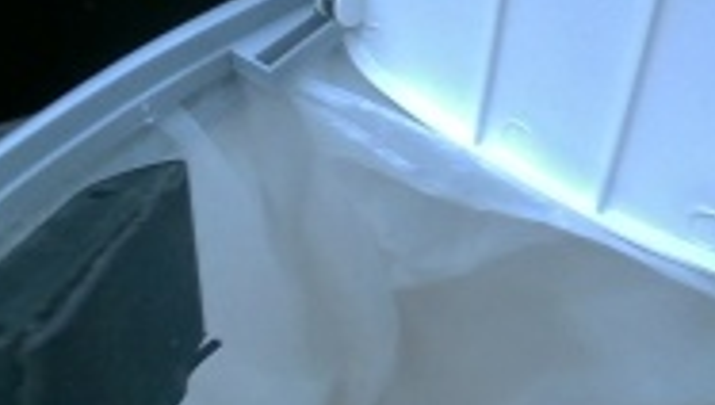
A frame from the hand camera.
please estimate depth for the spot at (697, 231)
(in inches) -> 6.5
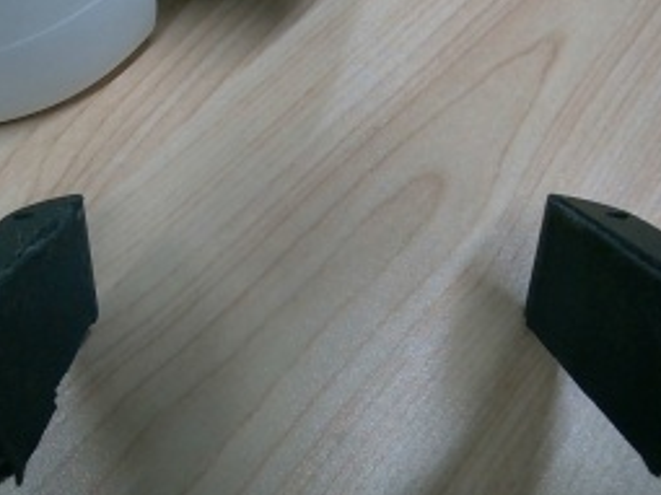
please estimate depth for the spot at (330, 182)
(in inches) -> 4.5
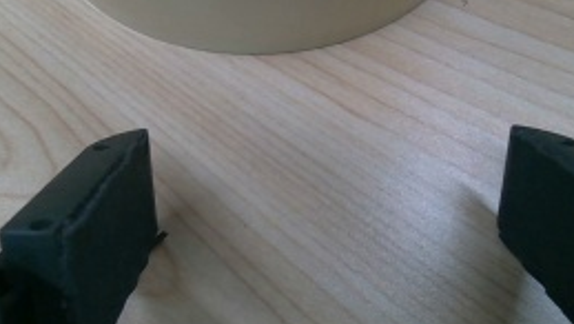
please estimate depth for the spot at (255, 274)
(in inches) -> 4.0
